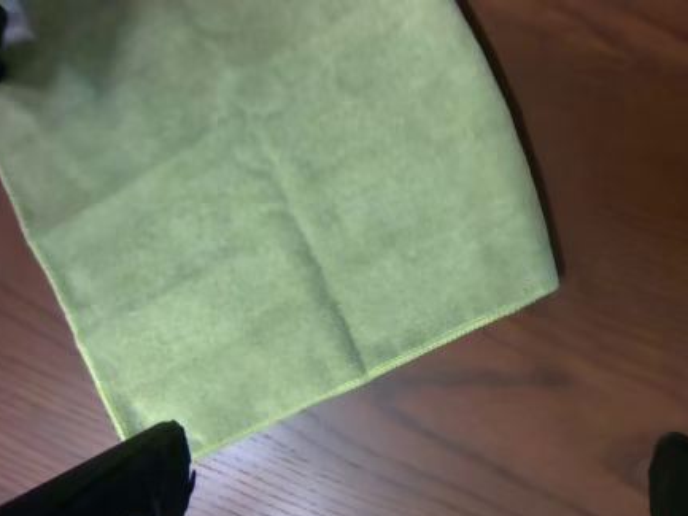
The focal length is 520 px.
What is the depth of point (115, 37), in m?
0.307
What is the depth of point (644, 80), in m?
0.286
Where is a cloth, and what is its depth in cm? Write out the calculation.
Pixel: (256, 151)
Opposite edges: (40, 261), (484, 59)
Span in the image = √((484 - 40)² + (261 - 59)²) = 488 px
Actual span ≈ 28.9 cm
Depth = focal length · actual span / span in the image = 520 · 28.9 / 488 = 30.8 cm
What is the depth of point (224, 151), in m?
0.301
